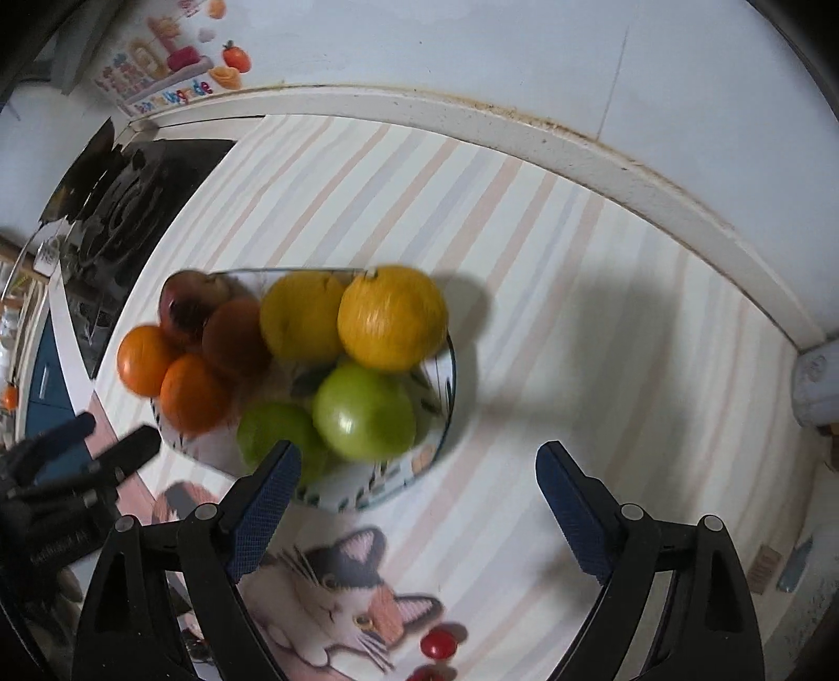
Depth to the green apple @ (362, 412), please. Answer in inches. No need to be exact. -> About 6 in from the camera.
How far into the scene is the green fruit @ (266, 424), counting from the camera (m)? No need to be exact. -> 0.17 m from the camera.
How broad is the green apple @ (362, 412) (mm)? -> That'd be about 58 mm.
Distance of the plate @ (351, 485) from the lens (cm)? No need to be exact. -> The camera is 19 cm from the plate @ (351, 485).
